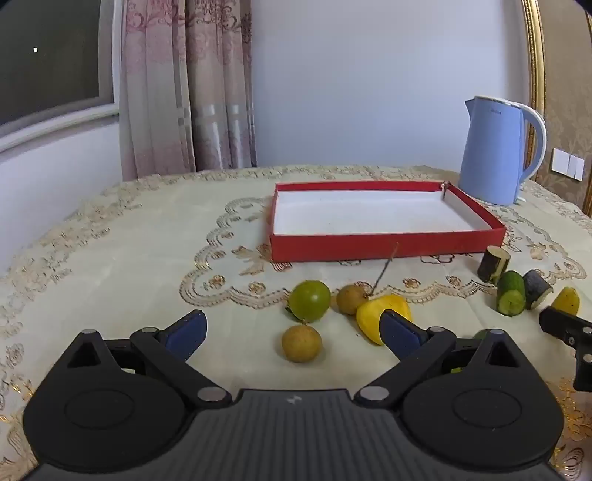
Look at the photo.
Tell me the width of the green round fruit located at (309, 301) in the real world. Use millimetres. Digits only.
32

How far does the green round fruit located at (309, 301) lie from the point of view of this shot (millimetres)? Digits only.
219

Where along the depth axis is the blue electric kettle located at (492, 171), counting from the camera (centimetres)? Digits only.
46.3

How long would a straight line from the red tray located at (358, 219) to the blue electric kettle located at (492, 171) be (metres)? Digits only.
0.354

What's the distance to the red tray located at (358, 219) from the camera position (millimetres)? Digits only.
398

